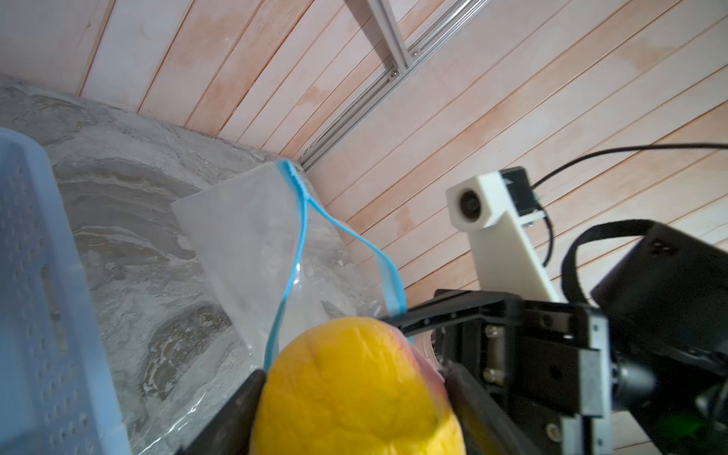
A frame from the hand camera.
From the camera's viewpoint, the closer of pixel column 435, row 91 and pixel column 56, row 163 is pixel column 56, row 163.
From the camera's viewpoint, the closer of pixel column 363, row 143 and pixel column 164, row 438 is pixel column 164, row 438.
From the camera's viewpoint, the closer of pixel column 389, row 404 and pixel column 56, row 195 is pixel column 389, row 404.
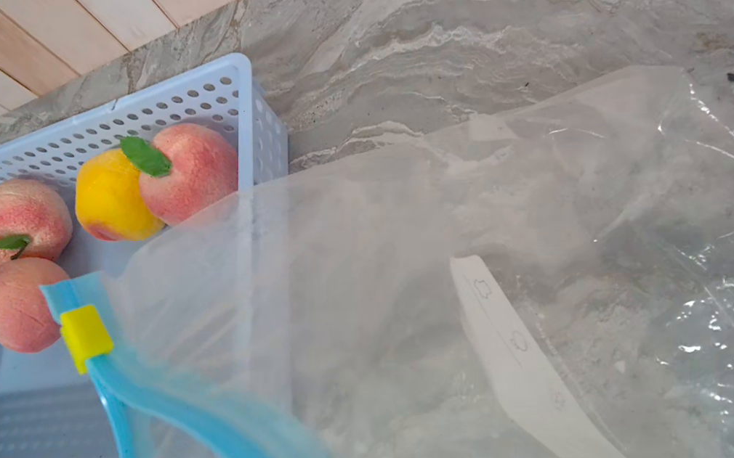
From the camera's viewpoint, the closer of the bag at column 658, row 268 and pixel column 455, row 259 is the bag at column 658, row 268.
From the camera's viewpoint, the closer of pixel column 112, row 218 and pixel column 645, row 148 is pixel column 645, row 148.
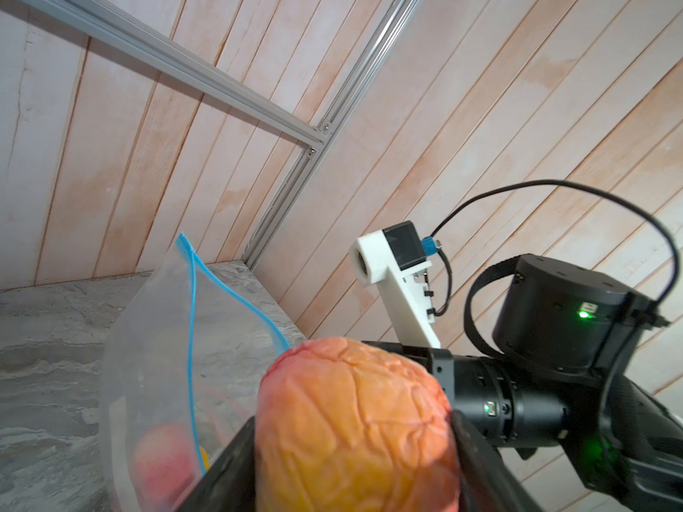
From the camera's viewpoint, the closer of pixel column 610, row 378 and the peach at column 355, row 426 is the peach at column 355, row 426.
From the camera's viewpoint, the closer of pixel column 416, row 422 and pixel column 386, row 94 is pixel column 416, row 422.
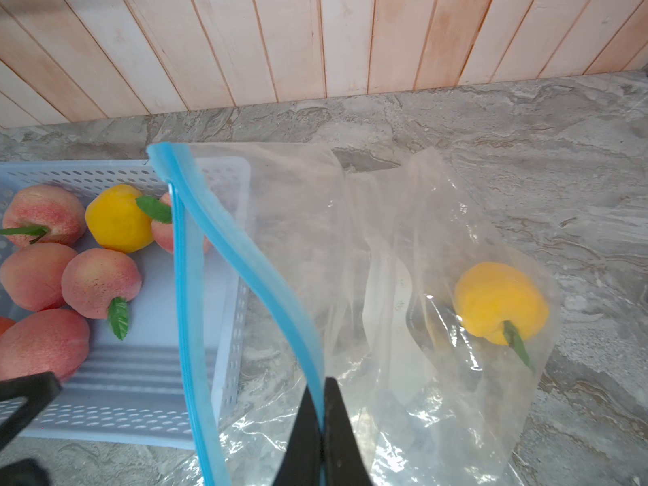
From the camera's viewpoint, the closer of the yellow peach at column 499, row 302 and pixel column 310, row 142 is the yellow peach at column 499, row 302.
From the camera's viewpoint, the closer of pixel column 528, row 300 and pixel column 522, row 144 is pixel column 528, row 300.
